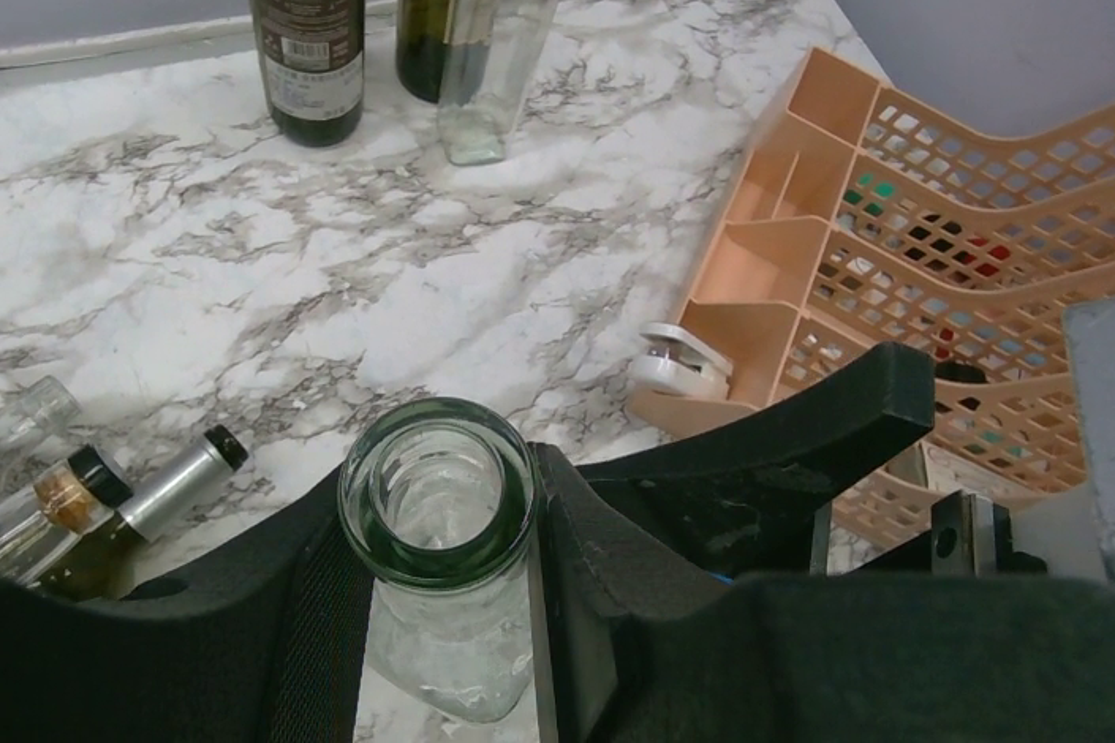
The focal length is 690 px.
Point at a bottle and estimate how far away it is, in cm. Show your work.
Location: (437, 489)
Opposite edges: (360, 557), (524, 563)
Apparent size = sqrt((524 - 360)^2 + (563 - 557)^2) = 164 px
Actual size ≈ 2.9 cm
Distance from the camera = focal length * actual size / apparent size = 690 * 2.9 / 164 = 12.2 cm
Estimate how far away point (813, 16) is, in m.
0.697
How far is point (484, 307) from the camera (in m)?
0.510
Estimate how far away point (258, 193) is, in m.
0.510
